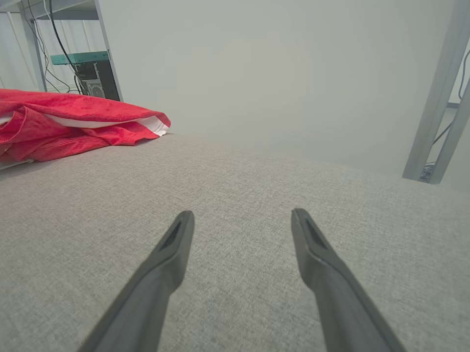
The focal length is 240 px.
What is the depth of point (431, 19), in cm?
37.8
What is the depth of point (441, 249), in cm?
14.4
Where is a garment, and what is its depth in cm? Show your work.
Pixel: (14, 128)
Edges: (38, 92), (50, 159)
Size in pixels = sqrt((50 - 38)^2 + (159 - 92)^2) = 68 px
Real size: about 8.3 cm
Depth = focal length * real size / size in pixels = 240 * 8.3 / 68 = 29.3 cm
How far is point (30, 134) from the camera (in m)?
0.282
